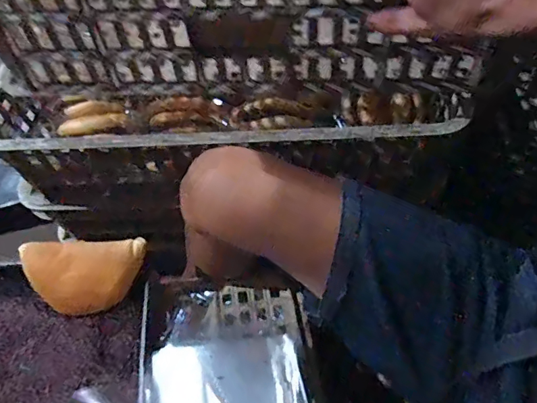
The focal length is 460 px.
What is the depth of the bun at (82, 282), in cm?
52.4
